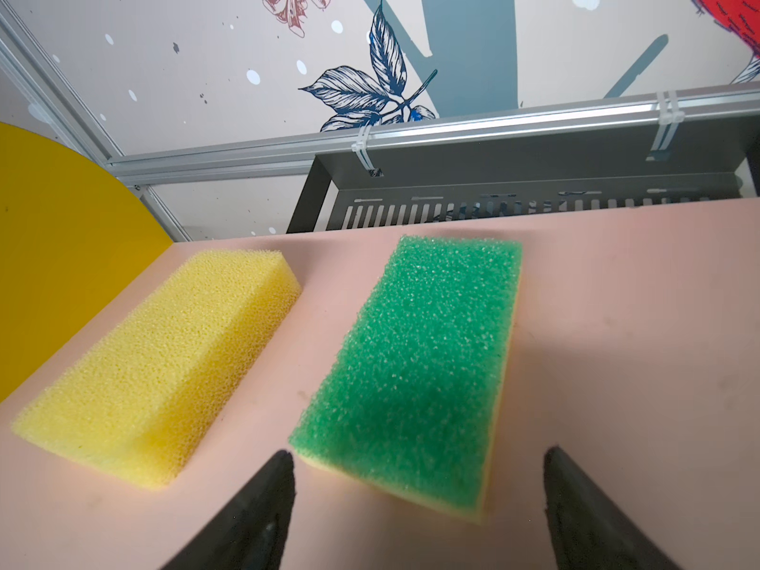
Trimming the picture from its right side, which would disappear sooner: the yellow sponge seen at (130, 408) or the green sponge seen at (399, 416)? the green sponge
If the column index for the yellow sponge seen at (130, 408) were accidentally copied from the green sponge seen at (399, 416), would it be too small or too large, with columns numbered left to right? too large
